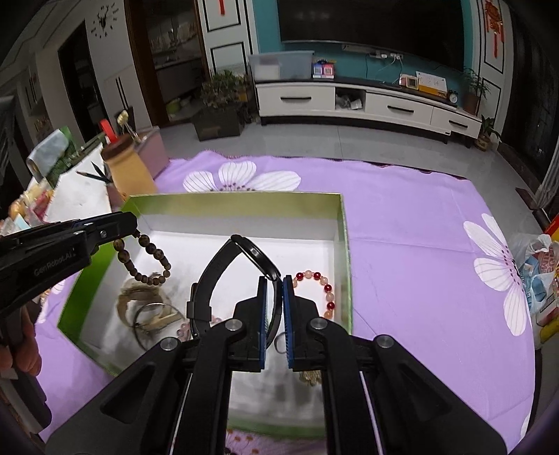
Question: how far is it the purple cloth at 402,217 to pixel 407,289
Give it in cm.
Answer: 11.6 centimeters

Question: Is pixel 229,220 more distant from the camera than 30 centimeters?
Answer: no

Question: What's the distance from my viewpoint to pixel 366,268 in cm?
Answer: 22.6 centimeters

